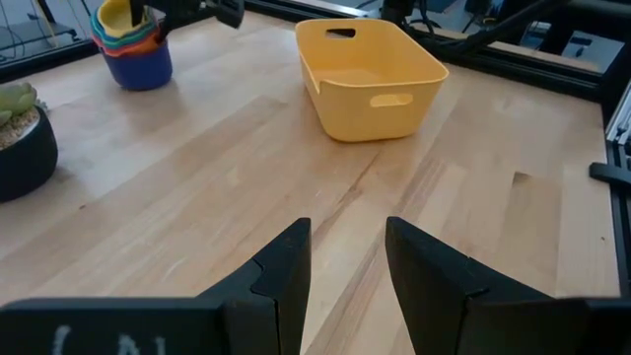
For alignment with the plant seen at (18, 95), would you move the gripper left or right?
left
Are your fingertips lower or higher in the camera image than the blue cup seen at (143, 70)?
Lower.
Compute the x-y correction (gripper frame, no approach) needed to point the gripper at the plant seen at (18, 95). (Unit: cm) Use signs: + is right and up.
-27.4, 3.1
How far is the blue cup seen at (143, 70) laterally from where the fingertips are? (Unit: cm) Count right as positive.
-24.1
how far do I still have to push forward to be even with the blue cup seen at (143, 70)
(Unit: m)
0.344
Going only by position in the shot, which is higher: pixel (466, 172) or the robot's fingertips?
Pixel (466, 172).
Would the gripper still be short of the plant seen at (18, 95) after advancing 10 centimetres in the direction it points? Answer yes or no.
Yes.
